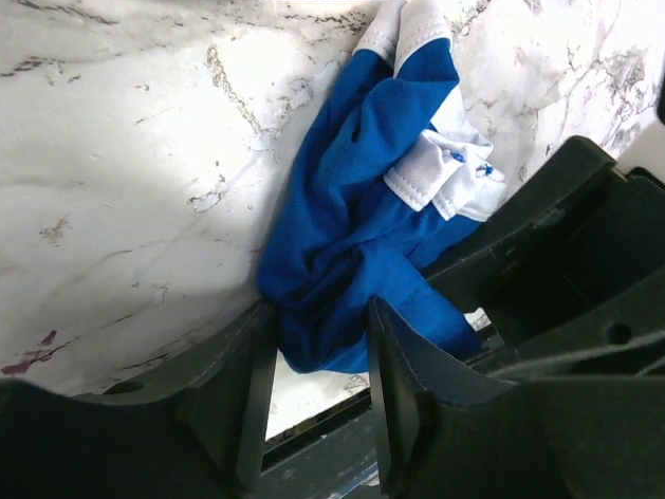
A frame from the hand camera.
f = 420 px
For this image, determine the depth of the point at x=321, y=88. -> It's 0.131 m away.
Depth comparison between the point at x=200, y=300 and the point at x=162, y=205: which is farther? -> the point at x=200, y=300
Find the distance between the point at x=524, y=172 and the camera. -> Roughly 0.261 m.
What distance separates the point at x=196, y=485 from the camera? -> Estimated at 0.069 m.
Quick one: depth of the point at x=633, y=399? -> The point at x=633, y=399 sits about 0.032 m away.
Work out how far the point at x=121, y=205 is from the camera's viewpoint. -> About 0.104 m.
